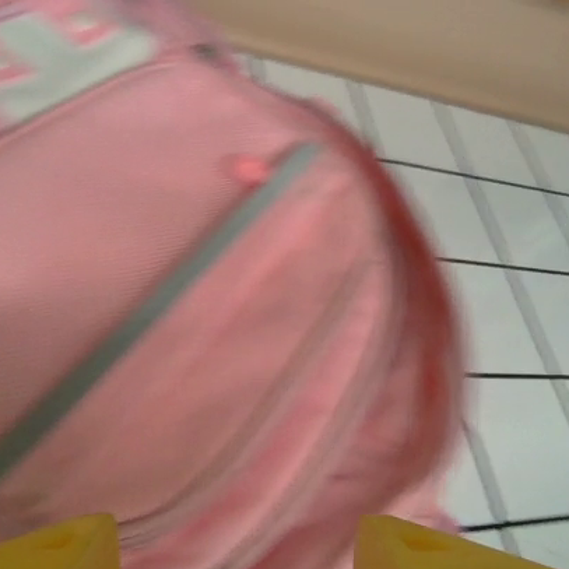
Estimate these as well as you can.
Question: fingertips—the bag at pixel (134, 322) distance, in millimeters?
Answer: 117mm

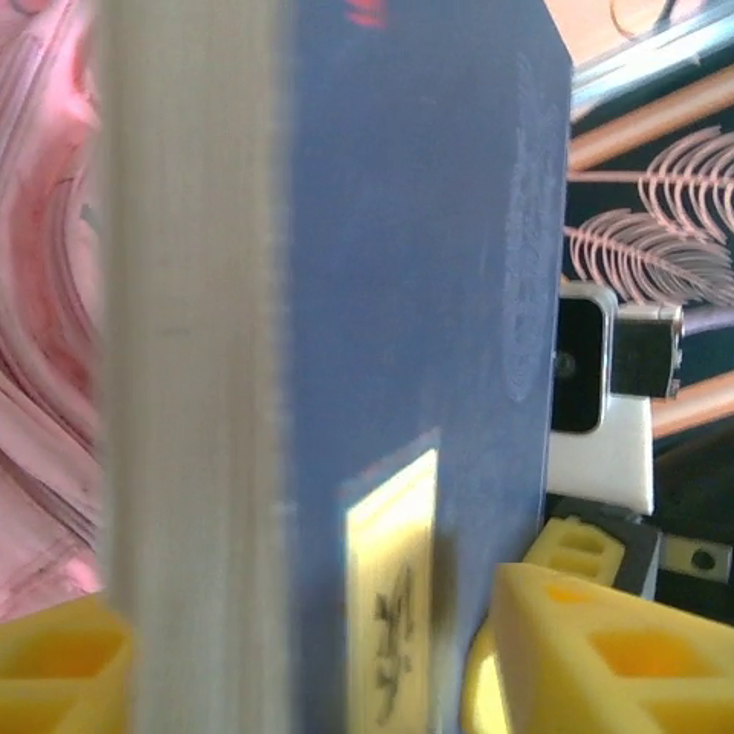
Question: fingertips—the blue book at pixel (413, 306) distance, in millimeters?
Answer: 47mm

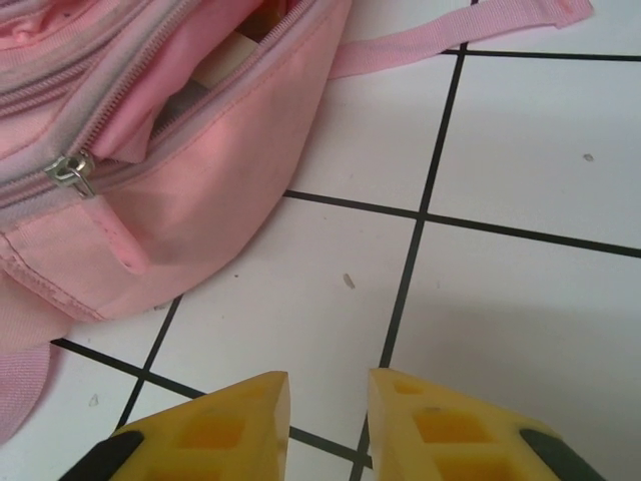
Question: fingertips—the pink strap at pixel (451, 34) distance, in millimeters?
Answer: 205mm

